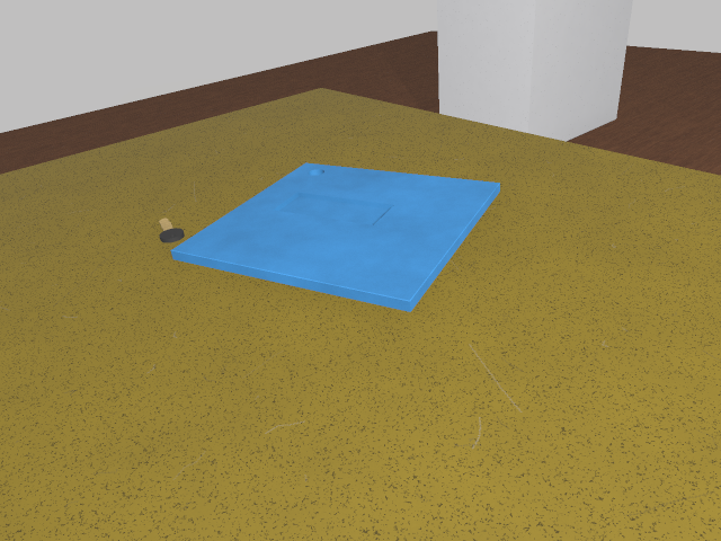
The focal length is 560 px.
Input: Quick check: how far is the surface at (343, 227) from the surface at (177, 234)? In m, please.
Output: 0.139
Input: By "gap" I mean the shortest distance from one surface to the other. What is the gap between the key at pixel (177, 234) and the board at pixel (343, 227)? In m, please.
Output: 0.019
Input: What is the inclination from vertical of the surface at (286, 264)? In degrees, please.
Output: 90
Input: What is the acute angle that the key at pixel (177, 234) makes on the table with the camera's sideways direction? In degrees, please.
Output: 54
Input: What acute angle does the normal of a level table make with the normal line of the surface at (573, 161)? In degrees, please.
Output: 0
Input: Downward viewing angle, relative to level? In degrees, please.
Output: 31
